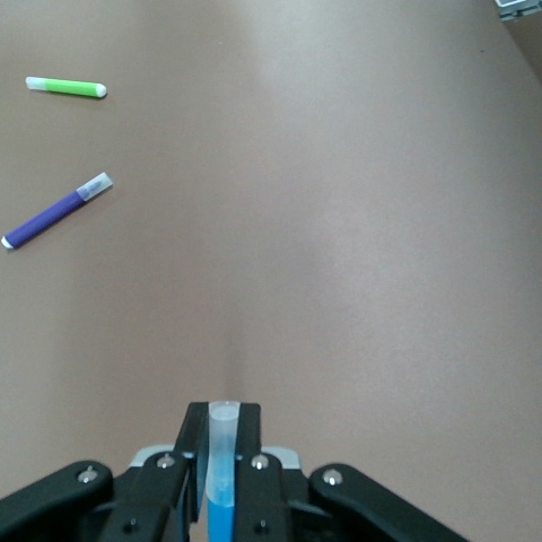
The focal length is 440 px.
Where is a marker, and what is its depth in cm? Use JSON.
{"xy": [101, 183], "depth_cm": 46.7}
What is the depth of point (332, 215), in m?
0.39
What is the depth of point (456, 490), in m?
0.28
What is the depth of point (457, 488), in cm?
27.6
